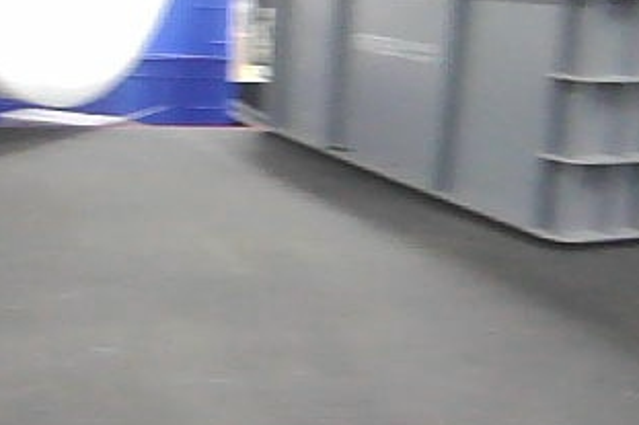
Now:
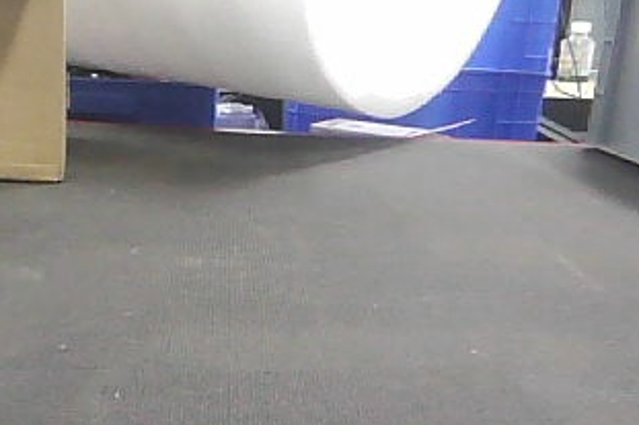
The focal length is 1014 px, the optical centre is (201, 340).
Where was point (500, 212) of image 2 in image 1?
[165, 200]
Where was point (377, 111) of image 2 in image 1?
[52, 101]
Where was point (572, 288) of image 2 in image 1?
[219, 273]
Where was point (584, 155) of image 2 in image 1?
[258, 138]
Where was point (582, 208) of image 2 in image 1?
[246, 191]
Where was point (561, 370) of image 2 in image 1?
[188, 361]
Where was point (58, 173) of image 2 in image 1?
out of view
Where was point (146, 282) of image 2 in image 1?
out of view
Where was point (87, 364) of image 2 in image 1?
out of view
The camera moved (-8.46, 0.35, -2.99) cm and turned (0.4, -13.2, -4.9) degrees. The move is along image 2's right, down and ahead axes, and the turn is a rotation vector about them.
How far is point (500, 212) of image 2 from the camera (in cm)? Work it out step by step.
Match in image 1: (165, 200)
Lens distortion: small
Without the rotation = (165, 200) rotated by (-0.4, 13.2, 4.9) degrees = (413, 212)
Shift in x = 413 - 500 = -87 px
Pixels from centre = 413 - 201 = 212 px
Depth = (focal length × move right - pixels from centre × move ahead) / shift = (1014 × (-8.46) - 212 × (-2.99)) / (-87) = (-8578.44 - (-633.88)) / (-87) = -7944.56 / (-87) = 91.3 cm
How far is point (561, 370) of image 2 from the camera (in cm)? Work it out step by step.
Match in image 1: (188, 361)
Lens distortion: small
Without the rotation = (188, 361) rotated by (-0.4, 13.2, 4.9) degrees = (423, 378)
Shift in x = 423 - 561 = -138 px
Pixels from centre = 423 - 201 = 222 px
Depth = (focal length × move right - pixels from centre × move ahead) / shift = (1014 × (-8.46) - 222 × (-2.99)) / (-138) = (-8578.44 - (-663.78)) / (-138) = -7914.66 / (-138) = 57.4 cm
